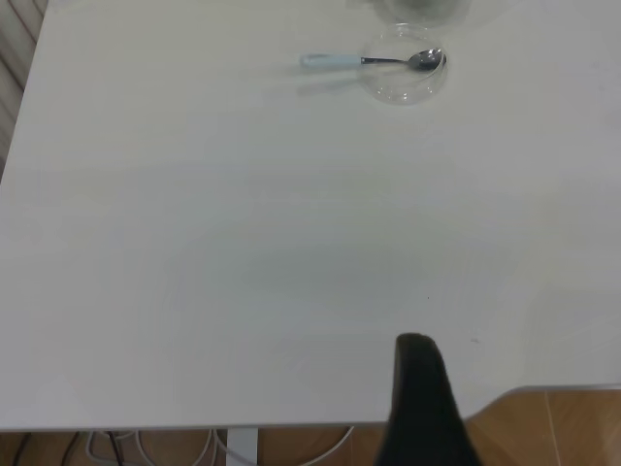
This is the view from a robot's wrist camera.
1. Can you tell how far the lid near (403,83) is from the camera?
Roughly 57.2cm
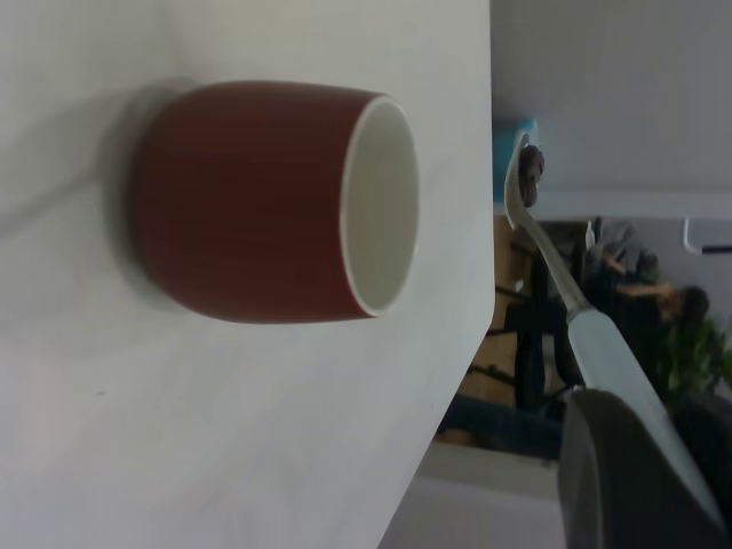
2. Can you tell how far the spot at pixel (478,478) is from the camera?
Roughly 203.1cm
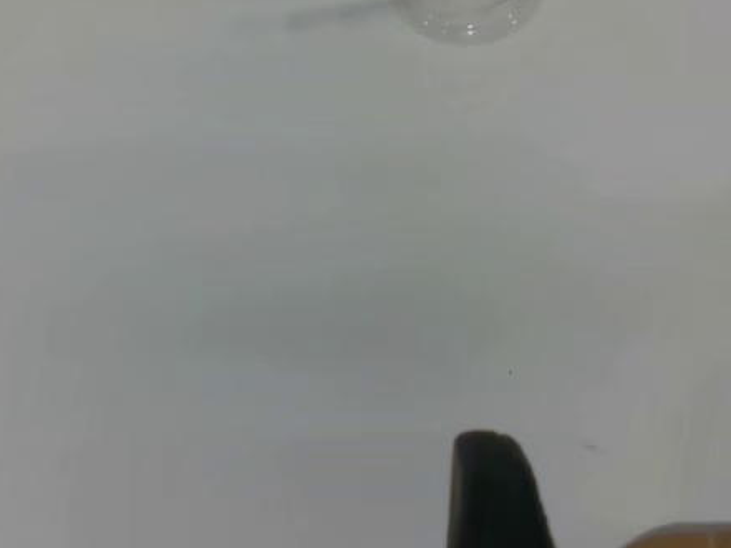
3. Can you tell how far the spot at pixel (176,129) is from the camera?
Roughly 54.3cm
